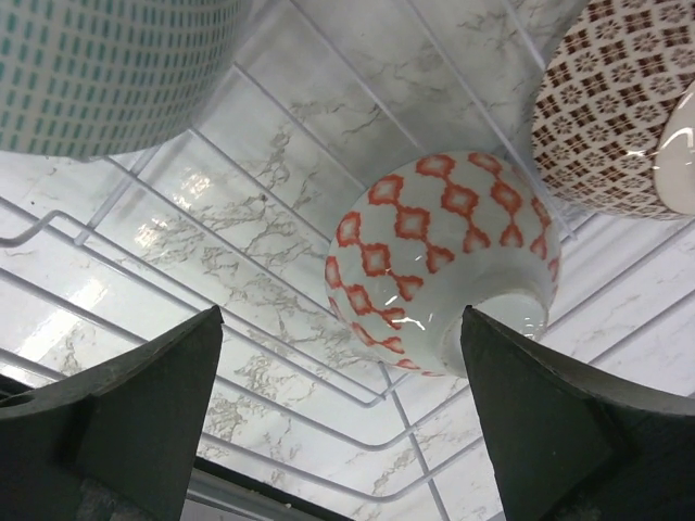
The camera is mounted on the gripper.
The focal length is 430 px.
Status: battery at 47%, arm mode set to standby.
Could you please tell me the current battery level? The battery is at 47%.
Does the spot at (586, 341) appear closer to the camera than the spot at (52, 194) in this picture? No.
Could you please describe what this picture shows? Two dark gripper fingers reach toward a white wire rack on a marble-look surface, where a white bowl with a red-orange pattern rests upside down between a teal-patterned piece and a brown-patterned one.
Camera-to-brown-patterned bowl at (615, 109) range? Approx. 15.2 cm.
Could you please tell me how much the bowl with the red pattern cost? I'm sorry, but I can't tell its price from a photo.
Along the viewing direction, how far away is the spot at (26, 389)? Approx. 24.6 cm.
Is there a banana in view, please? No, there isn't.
